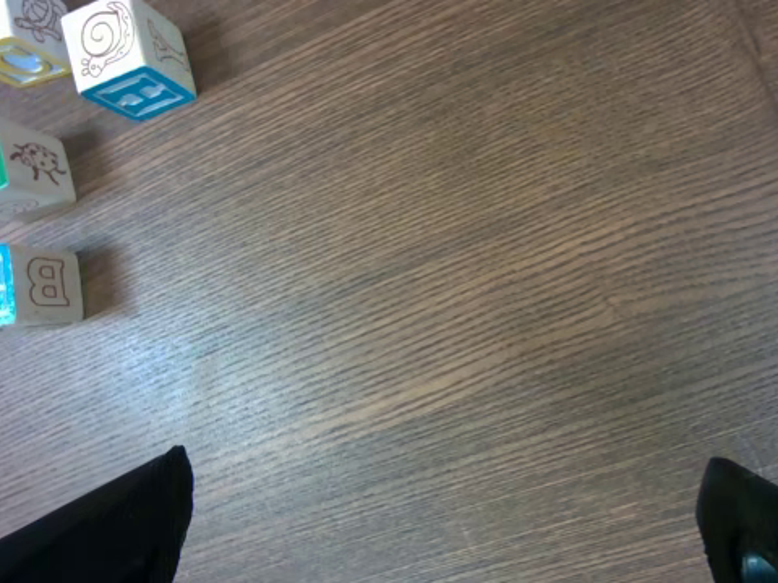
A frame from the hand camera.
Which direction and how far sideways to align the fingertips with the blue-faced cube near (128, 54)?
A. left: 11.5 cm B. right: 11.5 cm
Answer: A. left: 11.5 cm
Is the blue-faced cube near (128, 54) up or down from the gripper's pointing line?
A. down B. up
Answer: B. up
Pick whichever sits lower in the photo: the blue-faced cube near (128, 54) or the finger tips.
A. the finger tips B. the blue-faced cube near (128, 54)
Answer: A. the finger tips
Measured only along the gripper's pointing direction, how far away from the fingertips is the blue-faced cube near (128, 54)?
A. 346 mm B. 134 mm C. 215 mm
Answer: B. 134 mm
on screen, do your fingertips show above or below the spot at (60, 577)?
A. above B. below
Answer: A. above
